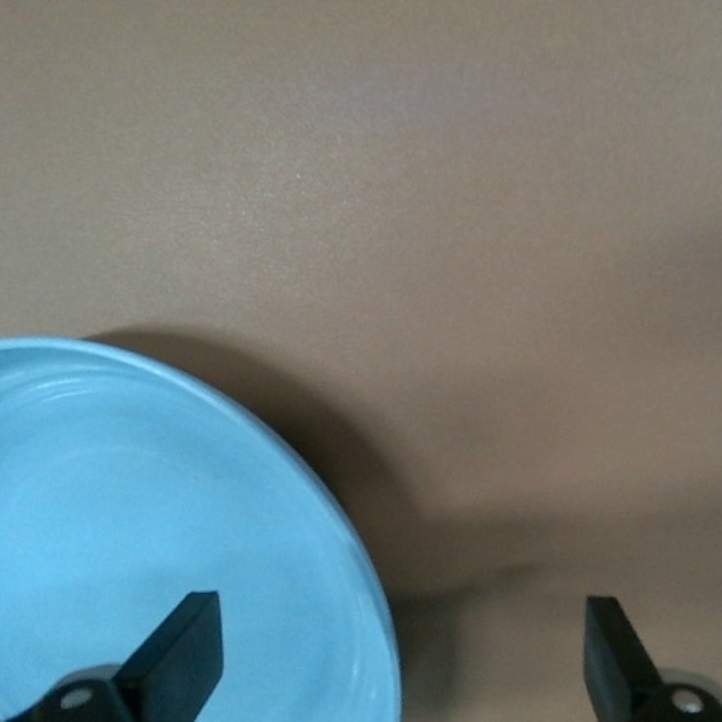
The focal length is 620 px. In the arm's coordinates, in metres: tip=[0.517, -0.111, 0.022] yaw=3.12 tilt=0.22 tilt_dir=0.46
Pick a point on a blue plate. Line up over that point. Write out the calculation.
Blue plate: at (106, 487)
Spot straight below the gripper: (433, 556)
Error right in the picture ≈ -0.110 m
Error up in the picture ≈ 0.018 m
Picture right, in the arm's axes = (cos(yaw), sin(yaw)) = (cos(3.12), sin(3.12)) = (-1.000, 0.022)
Picture up, in the arm's axes = (-sin(yaw), cos(yaw)) = (-0.022, -1.000)
Move = error right × picture right + error up × picture up = -0.110 × (-1.000, 0.022) + 0.018 × (-0.022, -1.000) = (0.110, -0.020) m
Target = tip + move = (0.517, -0.111) + (0.110, -0.020) = (0.627, -0.131) m
Length of the move = √(0.110² + (-0.020)²) = 0.112 m
Lined up already (within 0.02 m)? 0.112 ≥ 0.02, so no
